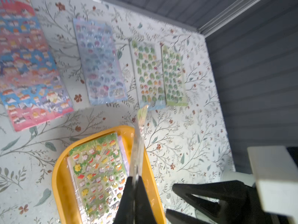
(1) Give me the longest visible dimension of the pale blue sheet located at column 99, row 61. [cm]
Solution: 19.6 centimeters
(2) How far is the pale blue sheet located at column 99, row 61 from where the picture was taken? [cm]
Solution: 30.1 centimeters
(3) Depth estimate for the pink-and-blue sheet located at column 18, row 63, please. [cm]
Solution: 22.2 centimeters
